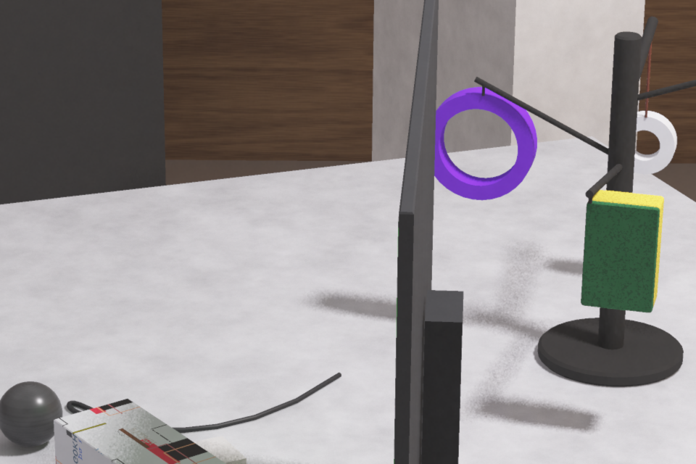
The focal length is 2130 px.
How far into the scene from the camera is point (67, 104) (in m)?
4.529

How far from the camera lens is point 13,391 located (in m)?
1.839

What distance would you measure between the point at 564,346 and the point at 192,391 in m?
0.359

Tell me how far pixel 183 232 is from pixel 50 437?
547mm

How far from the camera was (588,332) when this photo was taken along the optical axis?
6.790ft

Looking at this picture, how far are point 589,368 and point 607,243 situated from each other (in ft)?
0.675

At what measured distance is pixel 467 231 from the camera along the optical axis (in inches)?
93.21

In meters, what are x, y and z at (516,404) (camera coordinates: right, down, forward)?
(0.154, 0.157, 1.948)

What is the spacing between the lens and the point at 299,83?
503.2cm

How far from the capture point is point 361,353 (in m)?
2.052

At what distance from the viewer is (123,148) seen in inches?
181.43

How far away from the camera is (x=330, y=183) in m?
2.514

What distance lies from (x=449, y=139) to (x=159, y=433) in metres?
1.296

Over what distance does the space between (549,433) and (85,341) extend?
47.6 centimetres

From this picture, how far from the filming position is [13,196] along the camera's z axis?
4554 millimetres

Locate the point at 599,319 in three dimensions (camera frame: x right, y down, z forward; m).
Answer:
(0.240, 0.083, 2.031)

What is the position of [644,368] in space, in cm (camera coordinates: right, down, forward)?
(27.7, 12.8, 199.0)

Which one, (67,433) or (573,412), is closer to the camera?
(67,433)

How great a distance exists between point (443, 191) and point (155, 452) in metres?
0.875

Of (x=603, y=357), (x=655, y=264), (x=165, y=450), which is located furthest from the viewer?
(x=603, y=357)

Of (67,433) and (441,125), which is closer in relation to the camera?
(67,433)

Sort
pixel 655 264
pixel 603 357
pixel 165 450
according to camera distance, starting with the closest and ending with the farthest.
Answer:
pixel 165 450 < pixel 655 264 < pixel 603 357

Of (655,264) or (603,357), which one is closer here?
(655,264)
